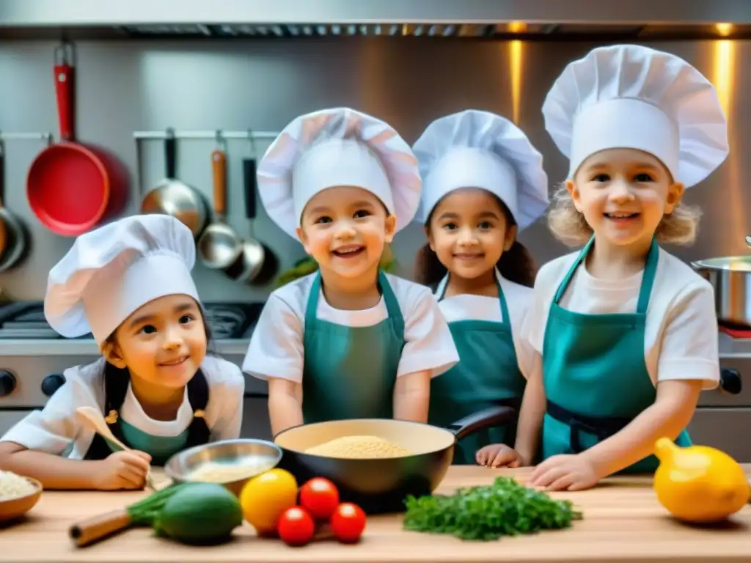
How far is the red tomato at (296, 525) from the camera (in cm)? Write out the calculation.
Opposite edges: (296, 506), (296, 545)
Actual span ≈ 4.0 cm
Span in the image = 545 − 506 = 39 px
Focal length ≈ 800 px
Depth = focal length × actual span / span in the image = 800 × 4.0 / 39 = 82.1 cm
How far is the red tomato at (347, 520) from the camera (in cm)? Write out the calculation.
Opposite edges: (347, 502), (347, 543)
Actual span ≈ 4.1 cm
Span in the image = 543 − 502 = 41 px
Depth = focal length × actual span / span in the image = 800 × 4.1 / 41 = 80.0 cm
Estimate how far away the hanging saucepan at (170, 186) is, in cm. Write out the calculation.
Opposite edges: (136, 133), (197, 239)
Actual span ≈ 34.3 cm
Span in the image = √((197 − 136)² + (239 − 133)²) = 122 px
Depth = focal length × actual span / span in the image = 800 × 34.3 / 122 = 224.9 cm
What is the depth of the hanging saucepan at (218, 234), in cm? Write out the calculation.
Opposite edges: (215, 133), (237, 259)
Actual span ≈ 35.9 cm
Span in the image = √((237 − 215)² + (259 − 133)²) = 128 px
Depth = focal length × actual span / span in the image = 800 × 35.9 / 128 = 224.4 cm
